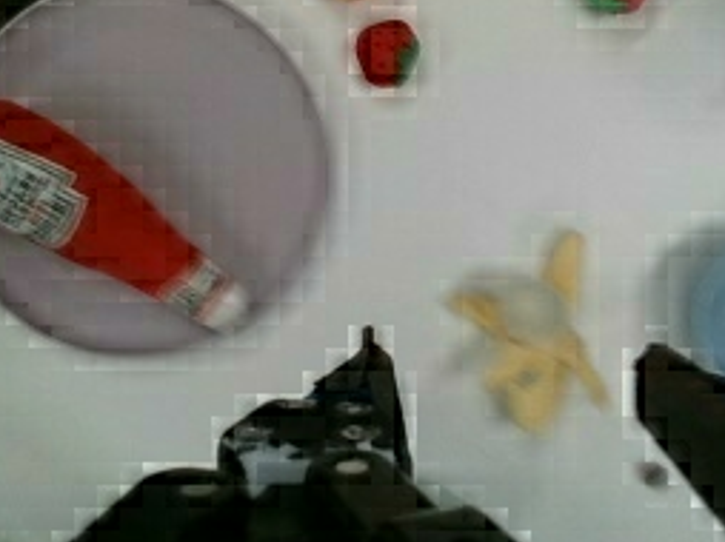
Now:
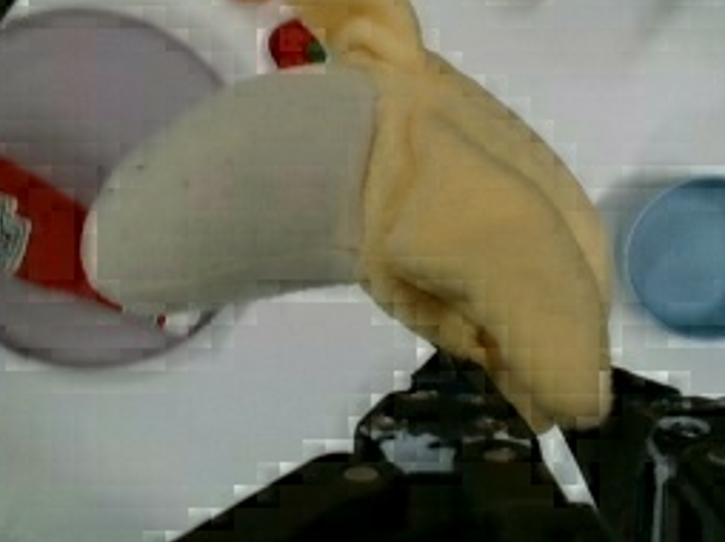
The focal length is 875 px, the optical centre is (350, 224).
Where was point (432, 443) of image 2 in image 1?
on the gripper
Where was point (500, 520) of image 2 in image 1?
on the gripper
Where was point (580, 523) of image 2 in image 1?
on the gripper
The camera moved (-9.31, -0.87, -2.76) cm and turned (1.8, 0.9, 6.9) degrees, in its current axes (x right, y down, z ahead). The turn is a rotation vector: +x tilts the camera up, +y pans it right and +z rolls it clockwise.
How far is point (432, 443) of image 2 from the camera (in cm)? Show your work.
Same point in image 1: it moves with the camera, so can't triangulate
Depth by eye ≈ 11.5 cm
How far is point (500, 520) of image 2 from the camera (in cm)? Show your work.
Same point in image 1: it moves with the camera, so can't triangulate
Depth by eye ≈ 8.7 cm
